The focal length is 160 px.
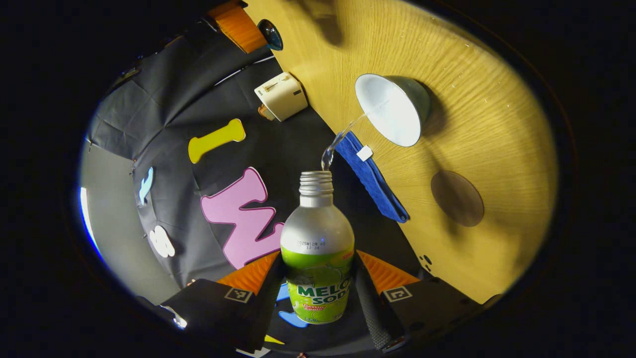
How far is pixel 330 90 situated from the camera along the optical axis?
0.887 ft

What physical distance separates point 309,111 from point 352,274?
0.55m

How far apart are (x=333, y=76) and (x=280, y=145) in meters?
0.33

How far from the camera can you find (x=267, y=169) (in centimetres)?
49.1

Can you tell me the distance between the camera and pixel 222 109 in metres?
0.53

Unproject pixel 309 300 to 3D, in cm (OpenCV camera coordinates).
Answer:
(-0.6, 11.6, 10.1)

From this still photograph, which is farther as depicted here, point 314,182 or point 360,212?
point 360,212

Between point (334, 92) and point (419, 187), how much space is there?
24.8cm

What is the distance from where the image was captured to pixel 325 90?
292 mm

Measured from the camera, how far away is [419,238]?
1.115 ft

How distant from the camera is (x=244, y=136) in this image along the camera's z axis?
0.52 metres

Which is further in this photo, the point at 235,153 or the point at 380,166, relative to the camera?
the point at 235,153

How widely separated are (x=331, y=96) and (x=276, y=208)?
0.38 metres

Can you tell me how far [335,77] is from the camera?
21.0 cm

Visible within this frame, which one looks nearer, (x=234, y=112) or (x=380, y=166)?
(x=380, y=166)

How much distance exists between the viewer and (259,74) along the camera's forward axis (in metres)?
0.49

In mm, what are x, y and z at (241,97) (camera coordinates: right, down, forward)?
(-317, -410, 526)
